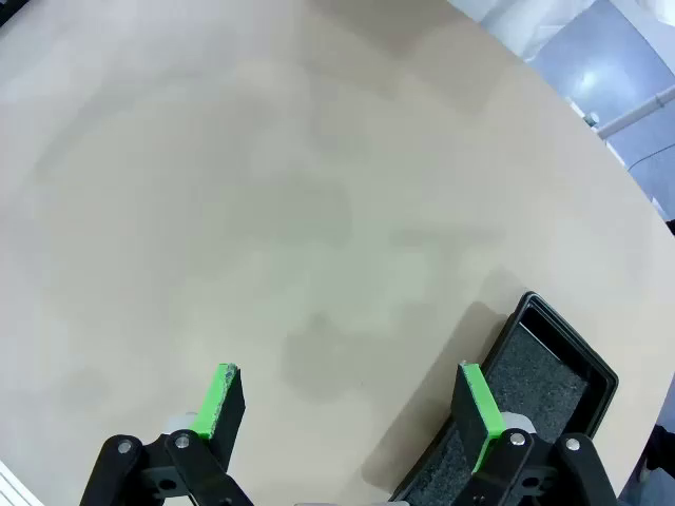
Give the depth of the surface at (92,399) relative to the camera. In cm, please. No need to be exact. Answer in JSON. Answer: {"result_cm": 21}
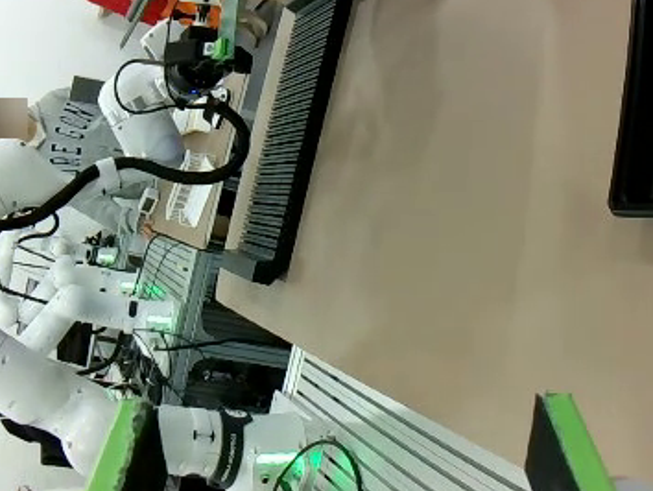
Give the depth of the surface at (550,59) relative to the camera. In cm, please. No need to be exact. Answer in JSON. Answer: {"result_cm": 51}
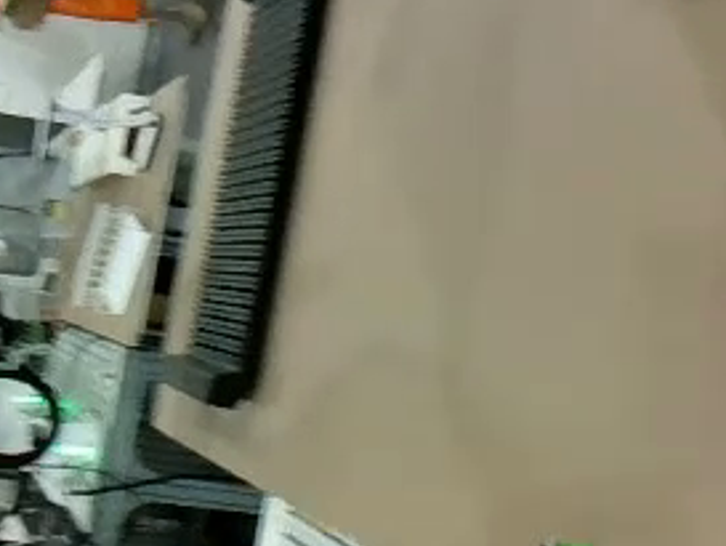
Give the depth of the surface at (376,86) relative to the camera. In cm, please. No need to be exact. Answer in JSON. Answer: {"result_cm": 80}
